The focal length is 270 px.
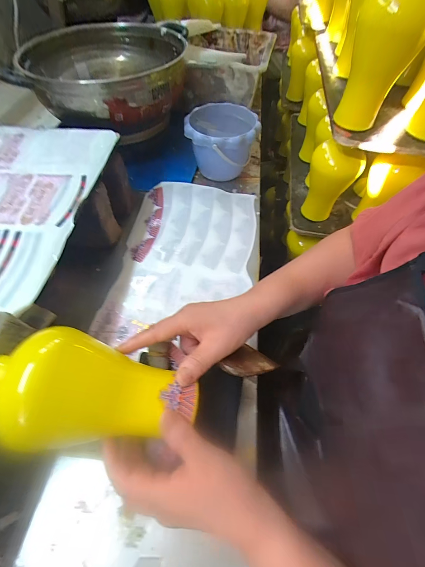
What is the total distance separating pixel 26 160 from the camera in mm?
437

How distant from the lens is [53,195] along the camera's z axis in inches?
15.50

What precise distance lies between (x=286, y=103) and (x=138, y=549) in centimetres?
139.9

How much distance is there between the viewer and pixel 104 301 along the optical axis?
447mm

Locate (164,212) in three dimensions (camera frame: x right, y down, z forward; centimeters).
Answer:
(-10.3, -15.3, 57.4)

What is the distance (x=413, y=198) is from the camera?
0.777 ft

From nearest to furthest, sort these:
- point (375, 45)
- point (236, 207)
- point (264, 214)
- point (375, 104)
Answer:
point (375, 45), point (375, 104), point (236, 207), point (264, 214)

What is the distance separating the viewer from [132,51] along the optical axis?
0.692 meters

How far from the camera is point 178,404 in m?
0.255

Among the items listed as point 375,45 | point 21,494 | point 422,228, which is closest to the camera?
point 422,228

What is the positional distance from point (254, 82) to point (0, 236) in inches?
30.36

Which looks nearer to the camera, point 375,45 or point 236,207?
point 375,45

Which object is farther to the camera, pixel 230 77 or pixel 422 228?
pixel 230 77

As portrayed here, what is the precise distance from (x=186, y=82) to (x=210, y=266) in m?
0.582

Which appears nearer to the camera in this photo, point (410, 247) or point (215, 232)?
point (410, 247)

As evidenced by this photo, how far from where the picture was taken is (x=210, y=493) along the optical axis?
21.9 centimetres

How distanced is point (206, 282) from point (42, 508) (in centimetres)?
35.8

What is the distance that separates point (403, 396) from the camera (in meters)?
0.195

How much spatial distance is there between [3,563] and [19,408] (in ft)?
0.688

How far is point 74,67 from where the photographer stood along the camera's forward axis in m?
0.779

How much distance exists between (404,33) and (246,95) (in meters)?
0.508

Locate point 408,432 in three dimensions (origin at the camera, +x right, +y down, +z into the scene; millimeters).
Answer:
(136, 103, 185)

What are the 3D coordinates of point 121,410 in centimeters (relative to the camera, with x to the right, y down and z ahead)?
(-8.2, 11.5, 24.1)
